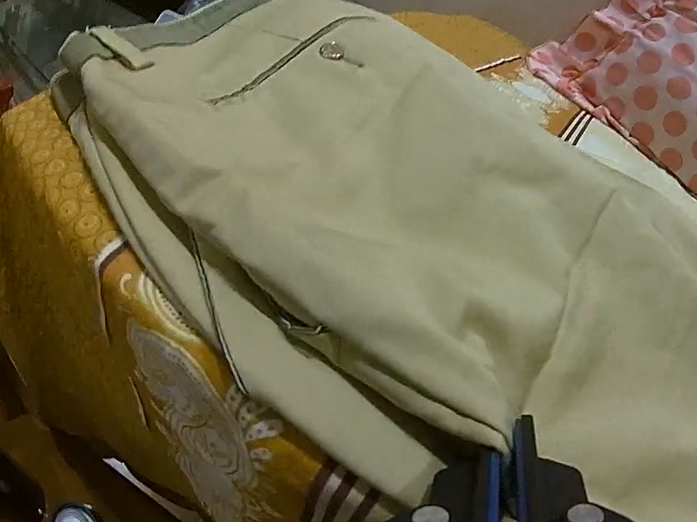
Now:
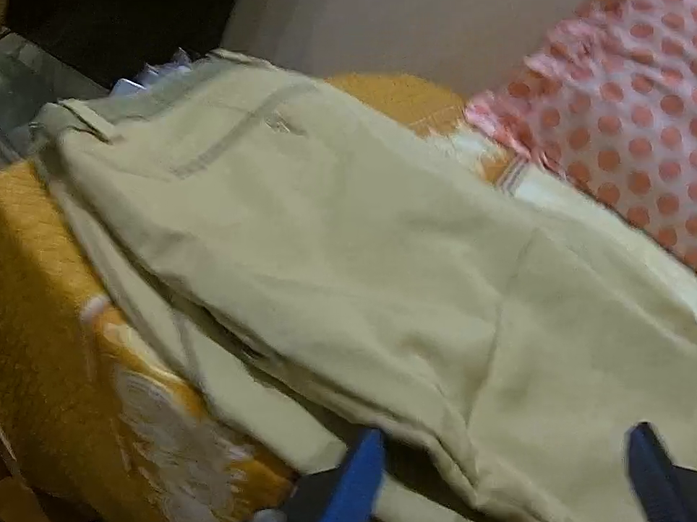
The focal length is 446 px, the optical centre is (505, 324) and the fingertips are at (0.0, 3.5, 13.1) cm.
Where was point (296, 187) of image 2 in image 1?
[349, 125]
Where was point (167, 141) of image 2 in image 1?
[203, 68]
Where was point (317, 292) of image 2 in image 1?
[365, 246]
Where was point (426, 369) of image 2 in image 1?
[481, 346]
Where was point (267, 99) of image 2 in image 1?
[320, 28]
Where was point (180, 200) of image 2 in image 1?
[214, 133]
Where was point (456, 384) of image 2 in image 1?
[516, 367]
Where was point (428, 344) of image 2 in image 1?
[488, 315]
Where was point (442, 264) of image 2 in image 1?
[511, 222]
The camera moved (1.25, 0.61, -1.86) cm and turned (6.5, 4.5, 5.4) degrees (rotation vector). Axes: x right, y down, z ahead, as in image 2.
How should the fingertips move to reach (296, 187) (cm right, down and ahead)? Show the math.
In image 1: (349, 125)
Lens distortion: too large to triangulate
Depth by eye ≈ 17.7 cm
Right of the camera ≈ -9.4 cm
Down from the camera ≈ -6.2 cm
Offset = (right, down, depth) − fingertips = (-9.4, -6.2, 17.7) − (0.0, 3.5, 13.1) = (-9.4, -9.7, 4.6) cm
If I closed now, would that point be between the fingertips? no
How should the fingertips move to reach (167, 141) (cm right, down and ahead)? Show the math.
In image 1: (203, 68)
Lens distortion: too large to triangulate
Depth by eye ≈ 15.3 cm
Right of the camera ≈ -16.2 cm
Down from the camera ≈ -8.8 cm
Offset = (right, down, depth) − fingertips = (-16.2, -8.8, 15.3) − (0.0, 3.5, 13.1) = (-16.2, -12.3, 2.2) cm
If I closed now, would that point be between the fingertips? no
